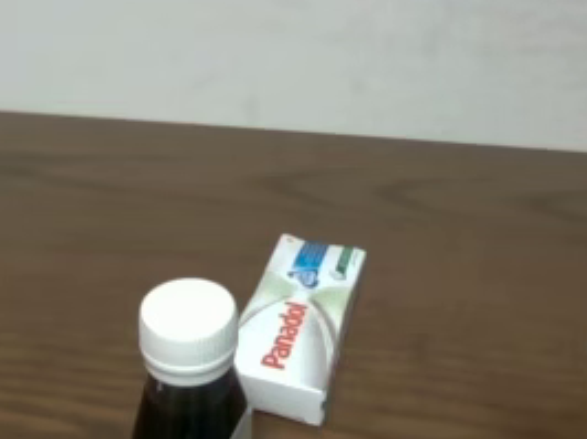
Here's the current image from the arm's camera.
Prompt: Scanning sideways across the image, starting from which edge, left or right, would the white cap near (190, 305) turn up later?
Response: right

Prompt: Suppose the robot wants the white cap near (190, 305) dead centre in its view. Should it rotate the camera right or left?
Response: left

